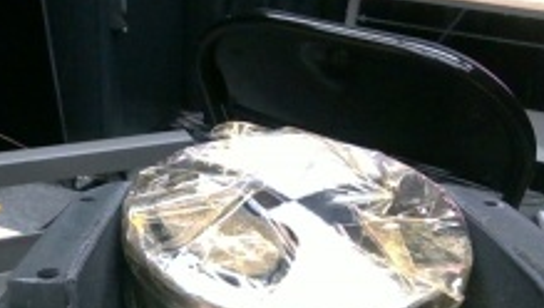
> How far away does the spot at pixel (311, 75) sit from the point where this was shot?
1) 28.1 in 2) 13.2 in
1)
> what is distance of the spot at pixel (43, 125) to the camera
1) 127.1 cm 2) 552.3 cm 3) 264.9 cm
1)
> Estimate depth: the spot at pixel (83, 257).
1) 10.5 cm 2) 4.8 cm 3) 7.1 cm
3)
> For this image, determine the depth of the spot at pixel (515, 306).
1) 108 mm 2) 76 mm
2)
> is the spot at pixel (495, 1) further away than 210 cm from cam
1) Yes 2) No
2)
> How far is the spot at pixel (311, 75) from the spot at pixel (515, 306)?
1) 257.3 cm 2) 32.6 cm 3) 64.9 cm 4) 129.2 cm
3)
